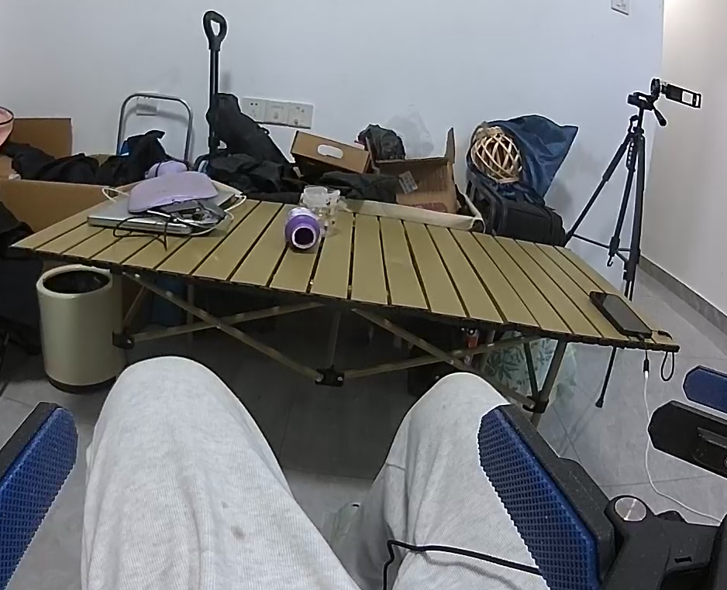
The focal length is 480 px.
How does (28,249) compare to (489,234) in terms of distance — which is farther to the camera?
(489,234)

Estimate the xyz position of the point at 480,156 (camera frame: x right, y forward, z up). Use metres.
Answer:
(0.402, 1.524, 0.452)

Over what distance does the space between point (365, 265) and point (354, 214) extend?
1.168ft

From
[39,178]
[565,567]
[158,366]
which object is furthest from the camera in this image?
[39,178]

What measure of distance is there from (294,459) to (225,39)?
4.565 ft

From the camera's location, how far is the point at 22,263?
0.967 meters

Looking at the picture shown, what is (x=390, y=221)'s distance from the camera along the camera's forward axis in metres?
1.127

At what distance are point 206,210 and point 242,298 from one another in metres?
0.175

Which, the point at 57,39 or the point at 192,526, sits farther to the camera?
the point at 57,39

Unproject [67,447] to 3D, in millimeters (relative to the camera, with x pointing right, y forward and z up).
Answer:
(-69, 94, -38)

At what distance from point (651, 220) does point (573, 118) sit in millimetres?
1313

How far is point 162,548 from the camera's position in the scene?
223 millimetres

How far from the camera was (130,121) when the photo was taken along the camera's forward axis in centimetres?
155.1

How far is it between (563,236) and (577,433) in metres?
0.596

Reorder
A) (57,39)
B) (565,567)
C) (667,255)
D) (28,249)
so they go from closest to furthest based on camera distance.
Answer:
(565,567) → (28,249) → (57,39) → (667,255)

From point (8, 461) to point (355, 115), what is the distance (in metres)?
1.660

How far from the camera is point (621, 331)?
0.714 metres

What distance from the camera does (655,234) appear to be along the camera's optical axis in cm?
248.1

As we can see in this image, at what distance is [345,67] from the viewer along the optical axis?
1531mm

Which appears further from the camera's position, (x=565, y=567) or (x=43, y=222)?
(x=43, y=222)

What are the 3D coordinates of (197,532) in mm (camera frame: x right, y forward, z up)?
(-89, 238, -138)

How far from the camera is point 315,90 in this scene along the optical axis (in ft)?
5.113

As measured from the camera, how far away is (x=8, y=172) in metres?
1.096
